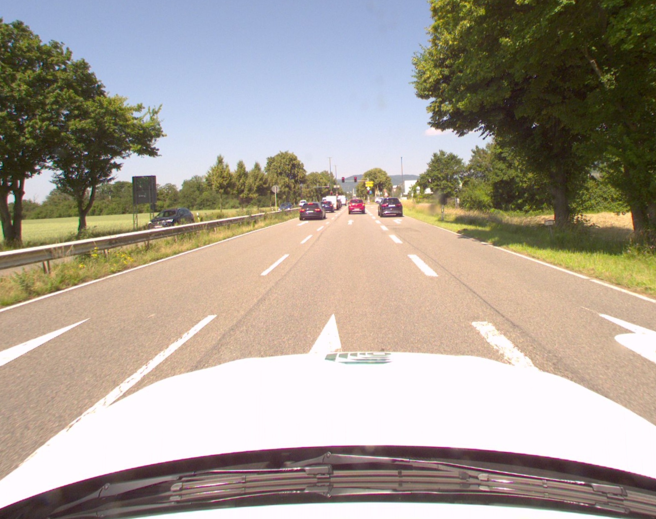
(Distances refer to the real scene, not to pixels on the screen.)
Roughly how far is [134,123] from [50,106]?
676 cm

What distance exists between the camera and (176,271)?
9271 mm

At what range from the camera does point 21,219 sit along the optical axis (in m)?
26.6

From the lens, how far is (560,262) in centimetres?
861

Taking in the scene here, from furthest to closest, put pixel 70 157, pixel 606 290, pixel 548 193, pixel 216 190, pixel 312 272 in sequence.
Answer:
pixel 216 190, pixel 70 157, pixel 548 193, pixel 312 272, pixel 606 290

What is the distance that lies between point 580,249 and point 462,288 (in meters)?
6.18

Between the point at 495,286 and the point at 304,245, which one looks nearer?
the point at 495,286

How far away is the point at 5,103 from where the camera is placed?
76.2 feet

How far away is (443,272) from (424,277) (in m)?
0.70

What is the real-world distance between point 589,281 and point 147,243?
12.1m

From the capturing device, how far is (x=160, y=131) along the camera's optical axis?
3076 cm

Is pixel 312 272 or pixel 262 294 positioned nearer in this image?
pixel 262 294

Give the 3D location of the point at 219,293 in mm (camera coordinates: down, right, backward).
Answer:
(518, -1771, -7033)

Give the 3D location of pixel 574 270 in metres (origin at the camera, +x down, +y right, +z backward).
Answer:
(0.21, 4.92, -7.90)

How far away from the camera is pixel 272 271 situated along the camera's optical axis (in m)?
8.92

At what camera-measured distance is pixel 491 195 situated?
4411cm

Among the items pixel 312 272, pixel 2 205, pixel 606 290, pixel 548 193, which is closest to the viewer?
pixel 606 290

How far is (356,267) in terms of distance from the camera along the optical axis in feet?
29.6

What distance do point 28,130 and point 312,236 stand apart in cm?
1711

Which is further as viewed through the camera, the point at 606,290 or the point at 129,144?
the point at 129,144

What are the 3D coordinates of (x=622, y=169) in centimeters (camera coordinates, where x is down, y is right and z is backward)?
(-232, 779, -1003)

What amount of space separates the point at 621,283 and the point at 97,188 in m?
32.8

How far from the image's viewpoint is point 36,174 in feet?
94.2
